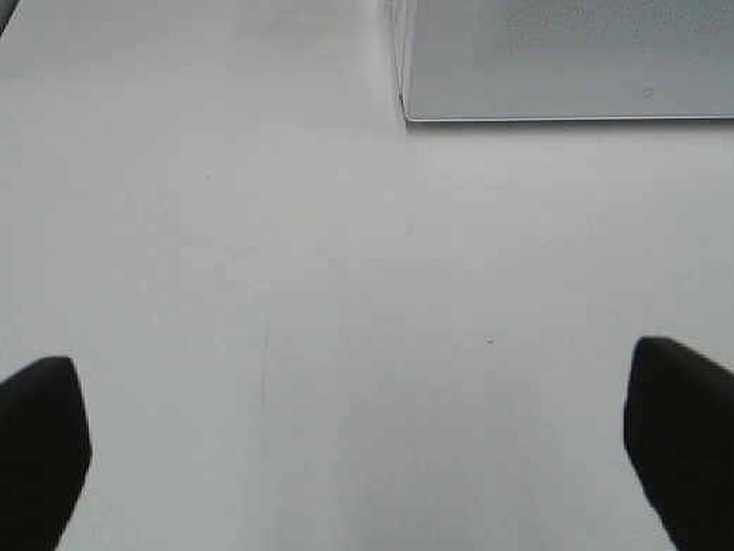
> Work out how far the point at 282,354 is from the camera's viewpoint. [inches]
about 16.6 in
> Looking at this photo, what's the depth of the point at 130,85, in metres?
about 0.576 m
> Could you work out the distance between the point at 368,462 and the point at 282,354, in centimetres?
about 8.5 cm
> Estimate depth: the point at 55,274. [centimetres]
about 45.5 cm
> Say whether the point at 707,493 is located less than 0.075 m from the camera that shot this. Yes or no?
no
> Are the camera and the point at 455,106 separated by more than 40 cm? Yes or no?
yes
